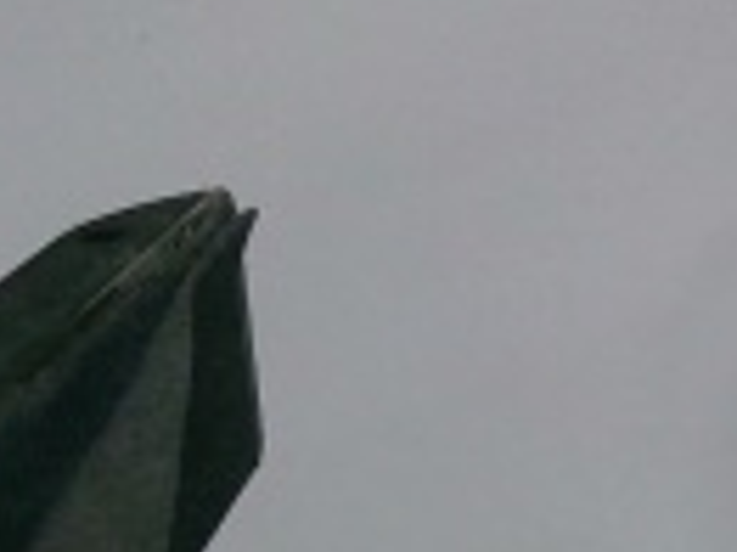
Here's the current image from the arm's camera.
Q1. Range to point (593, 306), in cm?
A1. 28.1 cm

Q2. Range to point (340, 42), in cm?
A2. 38.0 cm

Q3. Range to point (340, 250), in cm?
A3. 30.3 cm

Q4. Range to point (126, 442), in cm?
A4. 8.1 cm

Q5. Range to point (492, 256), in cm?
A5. 29.8 cm

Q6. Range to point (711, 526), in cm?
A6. 23.1 cm

